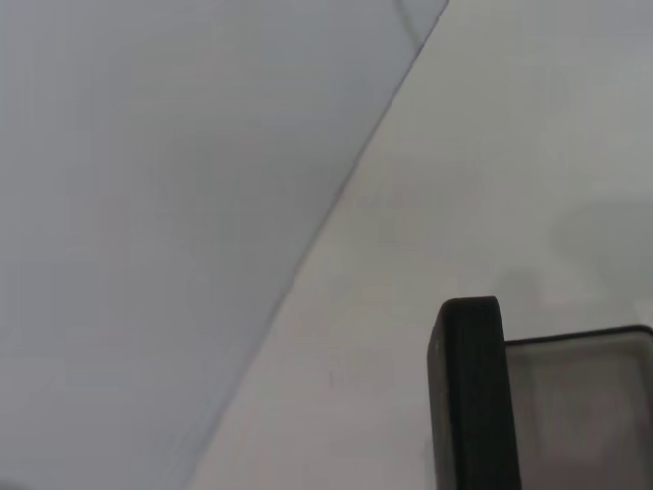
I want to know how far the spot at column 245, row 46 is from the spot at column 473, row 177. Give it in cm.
Straight line: 17cm.

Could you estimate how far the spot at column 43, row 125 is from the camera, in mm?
292mm.

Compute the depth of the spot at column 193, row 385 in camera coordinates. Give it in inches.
That's 16in.

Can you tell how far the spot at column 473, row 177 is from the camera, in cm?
Looks like 42cm.

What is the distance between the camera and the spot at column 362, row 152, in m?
I'd estimate 0.47m.

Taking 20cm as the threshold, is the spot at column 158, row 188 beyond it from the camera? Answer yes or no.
Yes.

